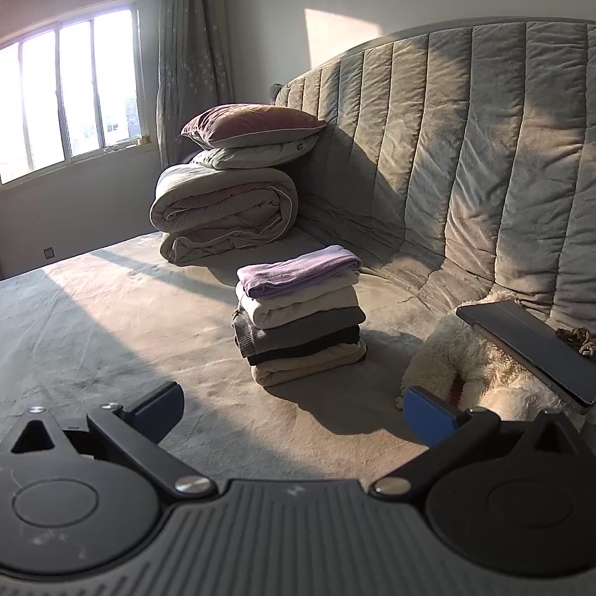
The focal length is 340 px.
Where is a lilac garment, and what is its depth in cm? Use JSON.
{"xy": [312, 267], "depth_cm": 49.8}
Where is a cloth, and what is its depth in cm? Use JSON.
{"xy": [277, 371], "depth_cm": 53.7}
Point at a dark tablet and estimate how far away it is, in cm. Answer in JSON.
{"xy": [506, 323], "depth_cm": 42.8}
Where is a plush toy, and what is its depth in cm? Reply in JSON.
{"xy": [496, 383], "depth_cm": 38.9}
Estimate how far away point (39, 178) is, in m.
1.91
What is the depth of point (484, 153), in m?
0.54
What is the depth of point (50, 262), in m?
2.16
